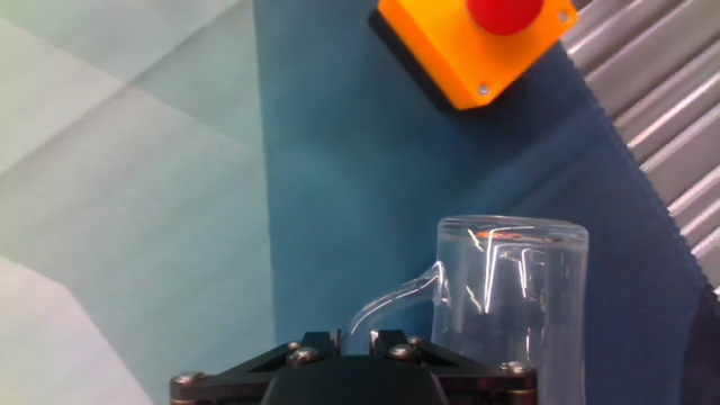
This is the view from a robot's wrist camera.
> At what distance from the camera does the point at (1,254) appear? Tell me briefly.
It's about 0.294 metres away.
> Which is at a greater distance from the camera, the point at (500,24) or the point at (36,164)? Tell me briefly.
The point at (36,164) is the farther one.
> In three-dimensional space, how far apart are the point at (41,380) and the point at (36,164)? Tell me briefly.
0.130 metres or so.
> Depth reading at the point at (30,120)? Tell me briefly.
Approximately 0.289 metres.
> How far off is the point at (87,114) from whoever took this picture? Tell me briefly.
Close to 0.294 metres.
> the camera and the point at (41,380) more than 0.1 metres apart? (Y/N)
Y
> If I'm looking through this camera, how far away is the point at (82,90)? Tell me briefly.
Close to 0.292 metres.
